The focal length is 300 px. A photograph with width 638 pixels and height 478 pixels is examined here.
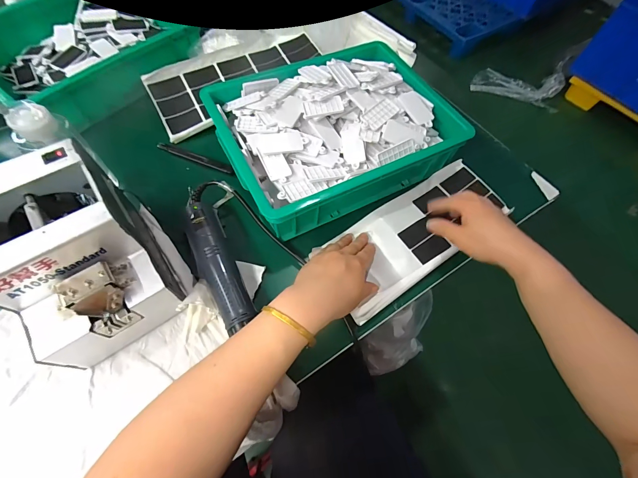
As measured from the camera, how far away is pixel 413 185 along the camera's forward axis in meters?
0.483

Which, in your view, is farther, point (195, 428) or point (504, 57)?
point (504, 57)

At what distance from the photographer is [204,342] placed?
366 mm

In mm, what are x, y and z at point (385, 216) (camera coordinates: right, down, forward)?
(99, -33, 452)

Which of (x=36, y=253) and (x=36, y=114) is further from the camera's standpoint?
(x=36, y=114)

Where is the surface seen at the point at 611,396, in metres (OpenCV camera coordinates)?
(0.291, 0.157, 0.299)

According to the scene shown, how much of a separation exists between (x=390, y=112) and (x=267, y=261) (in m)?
0.286

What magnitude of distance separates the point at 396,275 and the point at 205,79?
46.1 cm

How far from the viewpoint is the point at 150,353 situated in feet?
1.169

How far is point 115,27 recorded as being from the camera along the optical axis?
0.572 metres

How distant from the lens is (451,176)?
0.489 meters

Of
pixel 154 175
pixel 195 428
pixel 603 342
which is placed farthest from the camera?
pixel 154 175

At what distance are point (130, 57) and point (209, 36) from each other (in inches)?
5.72

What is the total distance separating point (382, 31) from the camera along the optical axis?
2.014 ft

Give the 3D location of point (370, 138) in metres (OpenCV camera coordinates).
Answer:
(0.075, -0.146, 0.437)

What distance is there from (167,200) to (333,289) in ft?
0.986

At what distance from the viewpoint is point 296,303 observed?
295mm

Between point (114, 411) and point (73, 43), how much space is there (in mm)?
638

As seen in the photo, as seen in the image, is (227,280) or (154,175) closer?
(227,280)

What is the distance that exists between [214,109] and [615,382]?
57.4cm

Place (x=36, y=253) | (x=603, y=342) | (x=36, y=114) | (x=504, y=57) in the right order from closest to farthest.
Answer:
(x=36, y=253) → (x=603, y=342) → (x=36, y=114) → (x=504, y=57)

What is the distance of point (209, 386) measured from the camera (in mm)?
240

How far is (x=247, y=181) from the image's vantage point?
388 mm
